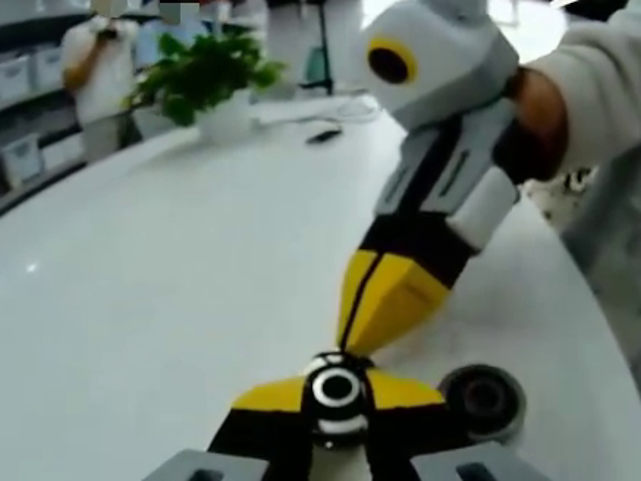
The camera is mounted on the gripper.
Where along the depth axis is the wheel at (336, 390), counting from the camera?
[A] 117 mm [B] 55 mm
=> A
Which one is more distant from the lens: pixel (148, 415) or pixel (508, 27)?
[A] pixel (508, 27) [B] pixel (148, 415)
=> A
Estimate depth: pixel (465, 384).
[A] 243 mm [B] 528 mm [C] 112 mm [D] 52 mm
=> C
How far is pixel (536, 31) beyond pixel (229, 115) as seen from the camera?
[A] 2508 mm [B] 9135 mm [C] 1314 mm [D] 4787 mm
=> A
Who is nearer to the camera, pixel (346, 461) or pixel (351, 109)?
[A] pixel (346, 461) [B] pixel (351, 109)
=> A
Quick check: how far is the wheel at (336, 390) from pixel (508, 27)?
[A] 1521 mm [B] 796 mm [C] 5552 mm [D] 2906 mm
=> C
